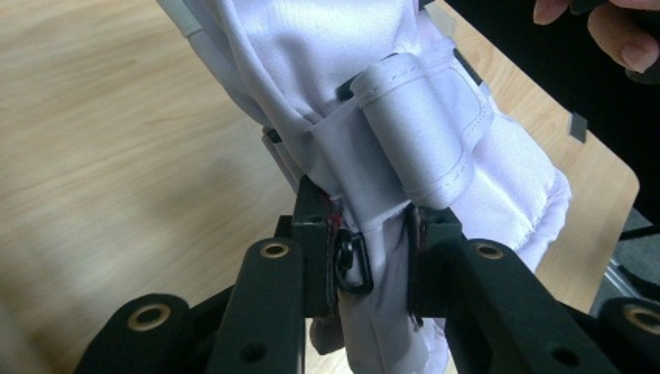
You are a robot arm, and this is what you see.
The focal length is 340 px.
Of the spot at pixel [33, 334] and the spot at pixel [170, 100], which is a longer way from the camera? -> spot at pixel [170, 100]
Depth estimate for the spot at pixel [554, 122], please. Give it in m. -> 0.401
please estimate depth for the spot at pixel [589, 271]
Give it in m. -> 0.312
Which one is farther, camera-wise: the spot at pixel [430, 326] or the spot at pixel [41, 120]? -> spot at pixel [41, 120]
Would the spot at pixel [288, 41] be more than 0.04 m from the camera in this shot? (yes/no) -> yes
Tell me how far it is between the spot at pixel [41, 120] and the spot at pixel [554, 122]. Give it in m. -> 0.498
